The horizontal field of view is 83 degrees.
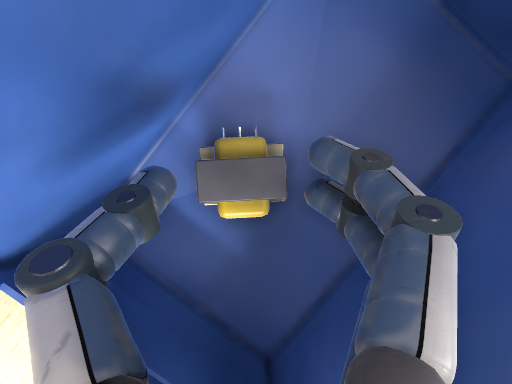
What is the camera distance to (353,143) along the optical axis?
0.552 ft

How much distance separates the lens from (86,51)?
2.89 inches

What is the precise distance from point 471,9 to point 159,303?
0.226 m

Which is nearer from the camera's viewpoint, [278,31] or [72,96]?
[72,96]

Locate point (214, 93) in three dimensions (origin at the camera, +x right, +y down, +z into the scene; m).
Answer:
(-0.023, -0.055, 0.163)

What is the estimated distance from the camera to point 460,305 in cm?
10.5

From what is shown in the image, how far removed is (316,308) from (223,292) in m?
0.058

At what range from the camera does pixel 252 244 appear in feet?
0.572

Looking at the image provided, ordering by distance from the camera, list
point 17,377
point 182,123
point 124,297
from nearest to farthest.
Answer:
1. point 124,297
2. point 182,123
3. point 17,377

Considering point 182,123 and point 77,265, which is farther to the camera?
point 182,123

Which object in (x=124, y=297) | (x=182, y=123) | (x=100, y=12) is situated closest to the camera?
(x=100, y=12)

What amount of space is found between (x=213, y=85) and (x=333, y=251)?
0.120 meters

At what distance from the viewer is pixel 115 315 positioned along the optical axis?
66mm

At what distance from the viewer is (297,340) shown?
172mm

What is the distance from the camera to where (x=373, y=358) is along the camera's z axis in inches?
1.84

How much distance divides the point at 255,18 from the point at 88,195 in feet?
0.416

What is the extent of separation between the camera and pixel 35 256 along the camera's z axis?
0.075 m

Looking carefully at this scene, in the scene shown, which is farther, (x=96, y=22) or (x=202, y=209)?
(x=202, y=209)

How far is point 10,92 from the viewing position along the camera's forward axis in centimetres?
6.3

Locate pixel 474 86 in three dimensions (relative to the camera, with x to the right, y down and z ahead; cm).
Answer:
(12.5, -6.1, 16.6)

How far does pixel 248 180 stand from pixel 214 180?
0.051ft

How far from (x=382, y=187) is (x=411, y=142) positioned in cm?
10.6

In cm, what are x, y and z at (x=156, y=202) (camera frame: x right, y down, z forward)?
(-3.5, 0.4, 10.2)
